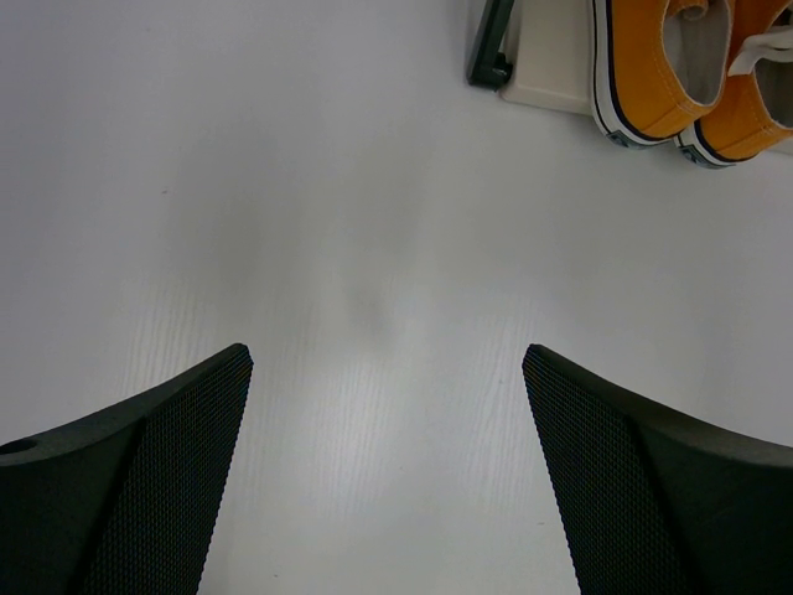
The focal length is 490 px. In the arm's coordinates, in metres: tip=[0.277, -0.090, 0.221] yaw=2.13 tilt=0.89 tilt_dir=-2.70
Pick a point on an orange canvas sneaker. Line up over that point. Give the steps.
Orange canvas sneaker: at (659, 50)
Going straight down, the gripper lands at: (346, 326)
Gap right in the picture ≈ 0.183 m
Gap up in the picture ≈ 0.171 m
Picture right, in the arm's axes = (cos(yaw), sin(yaw)) = (cos(2.13), sin(2.13)) = (-0.531, 0.848)
Picture up, in the arm's axes = (-sin(yaw), cos(yaw)) = (-0.848, -0.531)
Move = gap right × picture right + gap up × picture up = 0.183 × (-0.531, 0.848) + 0.171 × (-0.848, -0.531) = (-0.242, 0.064) m
New position = tip + move = (0.277, -0.090) + (-0.242, 0.064) = (0.035, -0.026) m
Distance to move = √((-0.242)² + 0.064²) = 0.250 m
Lined up to begin with (within 0.02 m)? 0.250 ≥ 0.02, so no
